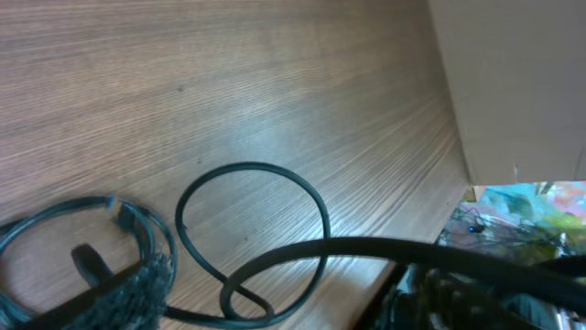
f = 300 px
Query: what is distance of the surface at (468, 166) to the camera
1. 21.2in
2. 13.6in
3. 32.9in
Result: 3.
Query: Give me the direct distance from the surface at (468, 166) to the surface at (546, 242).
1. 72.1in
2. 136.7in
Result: 1.
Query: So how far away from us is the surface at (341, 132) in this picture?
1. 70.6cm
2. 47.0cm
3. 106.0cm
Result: 2.
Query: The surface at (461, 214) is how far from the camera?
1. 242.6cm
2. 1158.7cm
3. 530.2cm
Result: 1.
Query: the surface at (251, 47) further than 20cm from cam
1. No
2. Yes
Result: 2.
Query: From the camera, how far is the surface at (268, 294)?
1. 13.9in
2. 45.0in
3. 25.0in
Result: 1.
